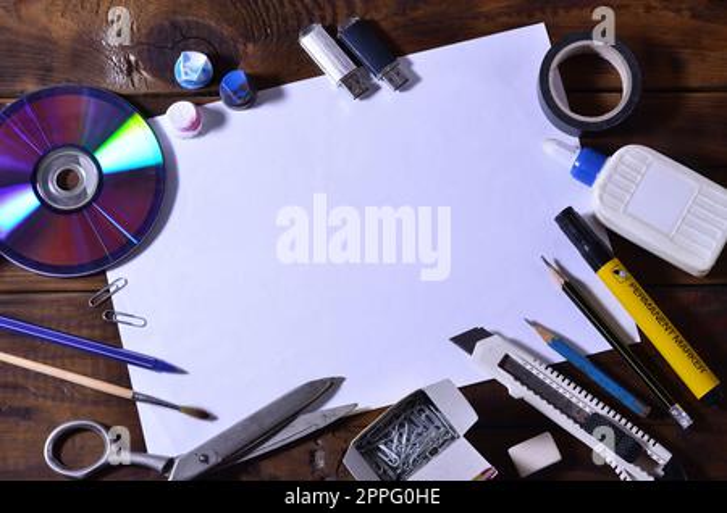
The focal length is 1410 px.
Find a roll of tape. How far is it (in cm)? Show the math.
Location: (558, 92)
Edge pixels: (540, 104), (637, 63)
Span in pixels = √((637 − 540)² + (104 − 63)²) = 105 px
Actual span ≈ 6.7 cm
Distance from the camera = focal length × actual span / span in pixels = 1410 × 6.7 / 105 = 90.0 cm
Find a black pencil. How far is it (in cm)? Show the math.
Location: (619, 346)
Edge pixels: (542, 257), (689, 426)
Span in pixels = √((689 − 542)² + (426 − 257)²) = 224 px
Actual span ≈ 14.2 cm
Distance from the camera = focal length × actual span / span in pixels = 1410 × 14.2 / 224 = 89.4 cm
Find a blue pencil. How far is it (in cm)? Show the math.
Location: (592, 370)
Edge pixels: (525, 320), (647, 415)
Span in pixels = √((647 − 525)² + (415 − 320)²) = 155 px
Actual span ≈ 9.7 cm
Distance from the camera = focal length × actual span / span in pixels = 1410 × 9.7 / 155 = 88.2 cm
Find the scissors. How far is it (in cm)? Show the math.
Location: (222, 446)
Edge pixels: (50, 468), (354, 407)
Span in pixels = √((354 − 50)² + (468 − 407)²) = 310 px
Actual span ≈ 19.3 cm
Distance from the camera = focal length × actual span / span in pixels = 1410 × 19.3 / 310 = 87.8 cm
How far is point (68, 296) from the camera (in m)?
0.90
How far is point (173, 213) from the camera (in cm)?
90.5
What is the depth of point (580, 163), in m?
0.89
